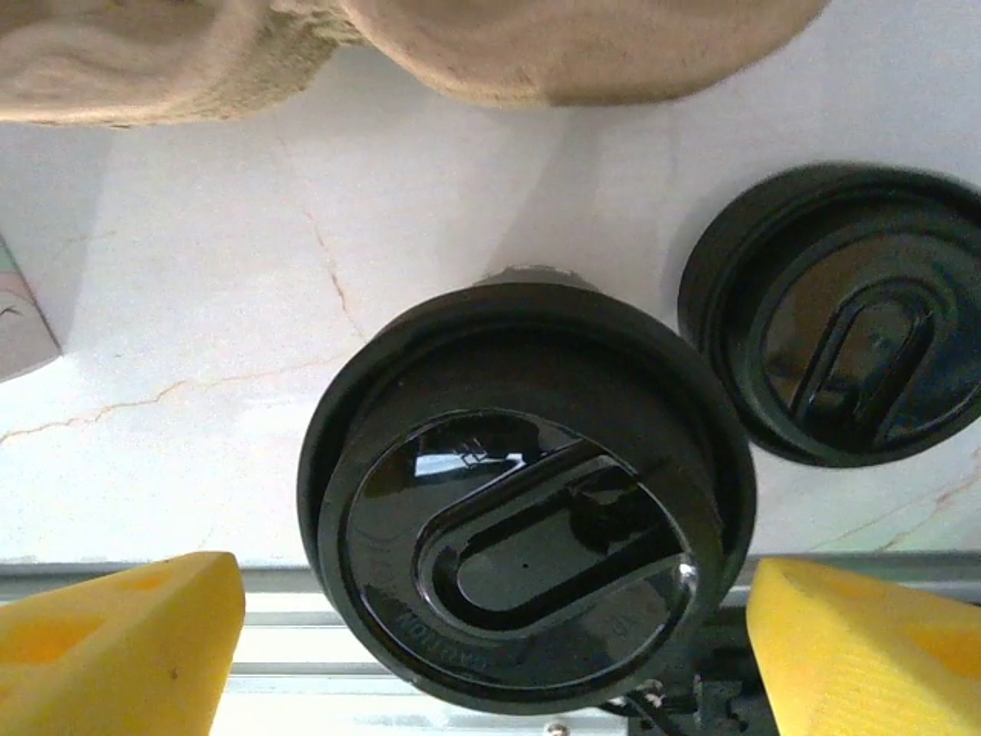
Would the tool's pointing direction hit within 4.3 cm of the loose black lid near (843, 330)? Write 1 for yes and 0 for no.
0
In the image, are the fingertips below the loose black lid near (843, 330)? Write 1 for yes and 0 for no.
1.
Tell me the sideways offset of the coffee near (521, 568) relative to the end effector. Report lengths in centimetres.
Right by 0.4 cm.
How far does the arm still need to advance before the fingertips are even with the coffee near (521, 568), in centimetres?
~0.7 cm.
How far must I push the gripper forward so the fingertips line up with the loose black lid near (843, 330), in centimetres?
~8.2 cm.
